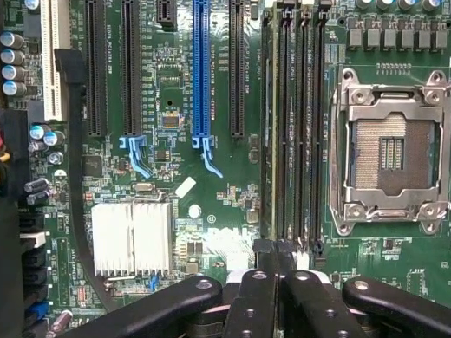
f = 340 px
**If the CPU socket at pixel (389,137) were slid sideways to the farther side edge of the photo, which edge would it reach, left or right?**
left

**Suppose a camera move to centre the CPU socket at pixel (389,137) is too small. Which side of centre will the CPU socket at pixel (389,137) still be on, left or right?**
right

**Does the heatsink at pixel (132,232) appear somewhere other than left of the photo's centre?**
no

